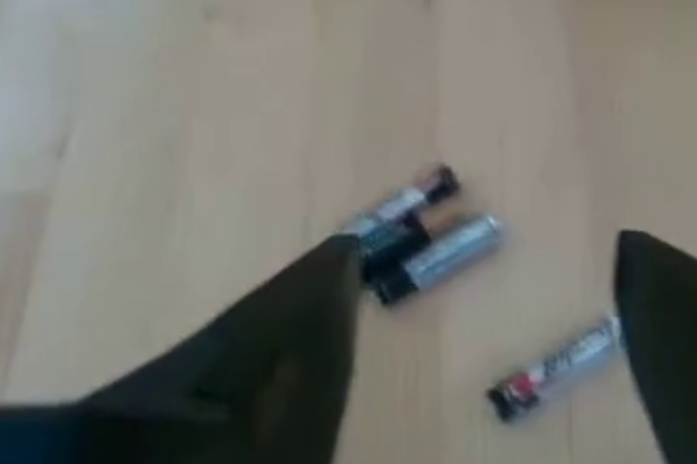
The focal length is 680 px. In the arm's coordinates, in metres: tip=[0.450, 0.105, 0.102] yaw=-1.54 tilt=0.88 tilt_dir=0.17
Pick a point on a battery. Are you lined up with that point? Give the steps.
Battery: at (473, 240)
Going straight down, the gripper lands at: (518, 389)
Gap right in the picture ≈ -0.011 m
Gap up in the picture ≈ 0.044 m
Picture right, in the arm's axes = (cos(yaw), sin(yaw)) = (cos(-1.54), sin(-1.54)) = (0.031, -1.000)
Picture up, in the arm's axes = (-sin(yaw), cos(yaw)) = (1.000, 0.031)
Move = gap right × picture right + gap up × picture up = -0.011 × (0.031, -1.000) + 0.044 × (1.000, 0.031) = (0.044, 0.012) m
Goal = tip + move = (0.450, 0.105) + (0.044, 0.012) = (0.494, 0.117) m
Length of the move = √(0.044² + 0.012²) = 0.046 m
Lined up (within 0.02 m)? 0.046 ≥ 0.02, so no
